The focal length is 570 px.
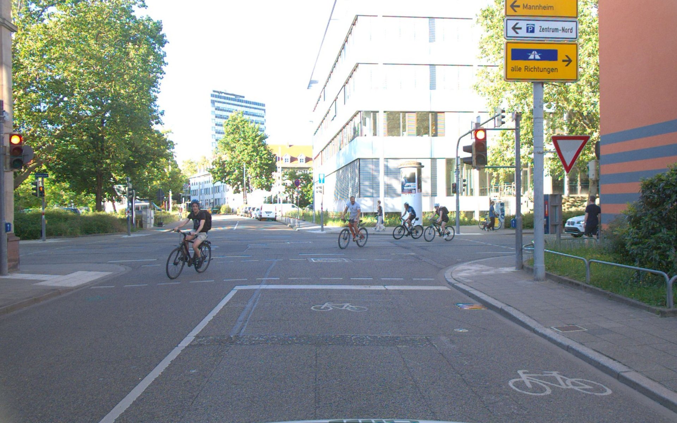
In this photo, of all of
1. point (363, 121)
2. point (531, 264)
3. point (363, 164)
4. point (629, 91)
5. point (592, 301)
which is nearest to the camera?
point (592, 301)

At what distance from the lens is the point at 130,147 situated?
3823cm

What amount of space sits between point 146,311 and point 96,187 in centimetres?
3943

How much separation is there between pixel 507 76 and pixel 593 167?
31.7 ft

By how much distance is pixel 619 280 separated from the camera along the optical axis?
374 inches

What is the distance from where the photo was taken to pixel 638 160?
1563 cm

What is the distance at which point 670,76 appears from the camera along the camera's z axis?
14.3 m

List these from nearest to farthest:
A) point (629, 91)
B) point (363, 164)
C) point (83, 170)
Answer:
point (629, 91) < point (83, 170) < point (363, 164)

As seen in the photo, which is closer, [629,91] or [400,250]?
[629,91]

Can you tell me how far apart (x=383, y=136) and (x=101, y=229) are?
20.7 meters

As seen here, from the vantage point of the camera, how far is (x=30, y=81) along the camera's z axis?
28.9m

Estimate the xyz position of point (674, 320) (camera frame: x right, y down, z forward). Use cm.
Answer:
(427, 139, 736)

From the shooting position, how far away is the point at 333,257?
17310 millimetres

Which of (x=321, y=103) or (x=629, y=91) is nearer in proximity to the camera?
(x=629, y=91)

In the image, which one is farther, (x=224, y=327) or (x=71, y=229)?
(x=71, y=229)

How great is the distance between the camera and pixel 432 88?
4795cm

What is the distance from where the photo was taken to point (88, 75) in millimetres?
30219

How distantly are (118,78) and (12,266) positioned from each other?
68.1 feet

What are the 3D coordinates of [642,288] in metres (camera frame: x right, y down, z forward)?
(4.60, 1.18, 8.77)

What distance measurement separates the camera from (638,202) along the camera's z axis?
30.7 ft

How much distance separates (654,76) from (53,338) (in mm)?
14953

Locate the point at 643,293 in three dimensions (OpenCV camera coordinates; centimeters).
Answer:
(451, 122, 856)

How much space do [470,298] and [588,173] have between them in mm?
11064
